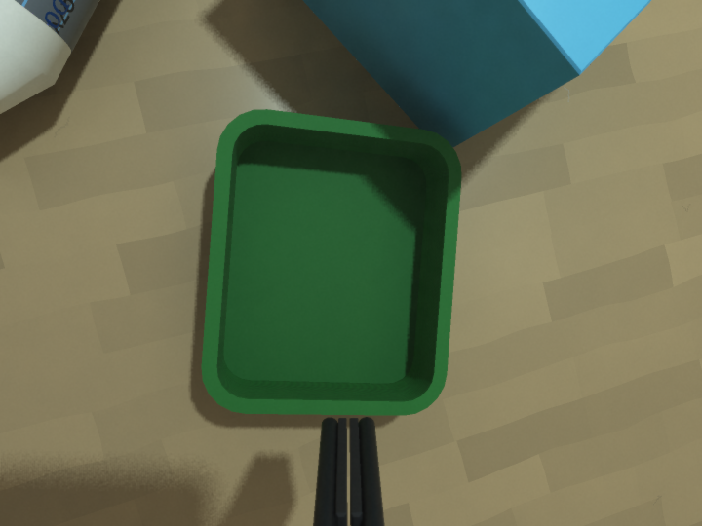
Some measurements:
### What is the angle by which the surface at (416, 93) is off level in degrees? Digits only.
90

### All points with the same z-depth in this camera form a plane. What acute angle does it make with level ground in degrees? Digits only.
10

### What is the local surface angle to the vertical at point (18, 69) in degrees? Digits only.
16

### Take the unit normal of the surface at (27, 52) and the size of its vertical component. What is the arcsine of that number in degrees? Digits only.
19

